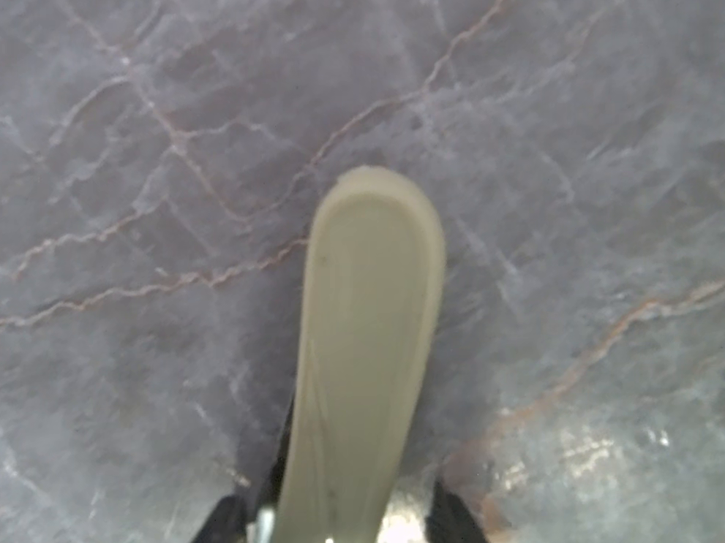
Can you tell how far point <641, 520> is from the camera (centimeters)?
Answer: 9.6
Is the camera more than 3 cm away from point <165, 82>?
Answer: yes
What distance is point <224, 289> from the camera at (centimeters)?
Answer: 8.7
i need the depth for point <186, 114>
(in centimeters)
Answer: 8.0
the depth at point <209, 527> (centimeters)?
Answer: 8.3
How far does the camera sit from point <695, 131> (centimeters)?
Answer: 8.2
